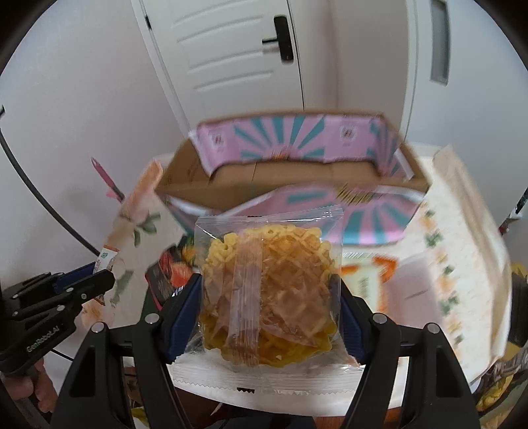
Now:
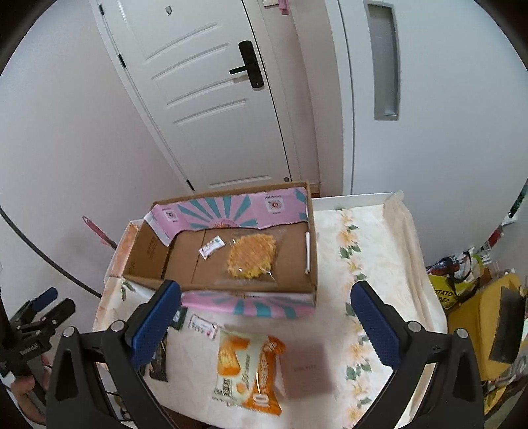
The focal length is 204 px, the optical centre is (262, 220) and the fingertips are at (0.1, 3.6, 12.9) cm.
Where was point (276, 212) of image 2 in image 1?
[346, 143]
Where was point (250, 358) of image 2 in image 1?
[368, 280]
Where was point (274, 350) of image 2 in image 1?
[386, 271]
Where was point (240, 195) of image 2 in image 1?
[316, 116]
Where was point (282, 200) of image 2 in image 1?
[356, 130]
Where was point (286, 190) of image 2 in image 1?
[362, 119]
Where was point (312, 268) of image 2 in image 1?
[416, 173]
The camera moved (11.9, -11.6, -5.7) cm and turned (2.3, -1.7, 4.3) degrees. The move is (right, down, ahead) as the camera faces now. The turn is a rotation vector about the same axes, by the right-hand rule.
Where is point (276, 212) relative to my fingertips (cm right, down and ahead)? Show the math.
Match in image 1: (346, 143)
Lens distortion: too large to triangulate
Estimated depth ≈ 36.9 cm
Right of the camera ≈ 2.6 cm
Down from the camera ≈ -1.6 cm
Offset = (right, down, depth) - fingertips = (2.6, -1.6, 36.9) - (0.1, 3.6, 12.9) = (2.5, -5.2, 24.0) cm
Between the fingers? no
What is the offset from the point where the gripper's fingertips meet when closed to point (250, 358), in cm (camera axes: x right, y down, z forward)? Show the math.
Match in image 1: (368, 280)
Lens distortion: too large to triangulate
Estimated depth ≈ 21.5 cm
Right of the camera ≈ -1.4 cm
Down from the camera ≈ 17.4 cm
Offset = (right, down, depth) - fingertips = (-1.4, 17.4, 21.5) - (0.1, 3.6, 12.9) = (-1.5, 13.8, 8.6) cm
Between the fingers? no
